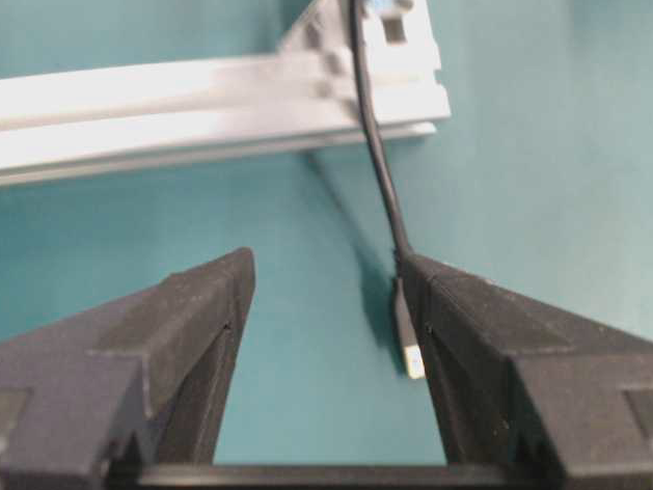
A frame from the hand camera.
Looking at this photo, is pixel (499,271) farther from the camera than pixel (134,329)? (Y/N) Answer: Y
Tell me how far into the scene pixel (348,91) sits, measured from the camera. Use mm. Reply in plain English. Answer: The picture puts pixel (348,91) at a depth of 251 millimetres.
Give me the range from the camera to pixel (472,334). Use mm. Reply in plain English. Answer: The z-distance from the camera to pixel (472,334) is 108 millimetres.
Please report the distance between the lens and pixel (221,460). Use mm. Reply in plain English. Answer: The picture puts pixel (221,460) at a depth of 251 millimetres.
What's the distance to pixel (459,165) from the camera position (mm)? Reply in plain English. Answer: The depth of pixel (459,165) is 281 millimetres.
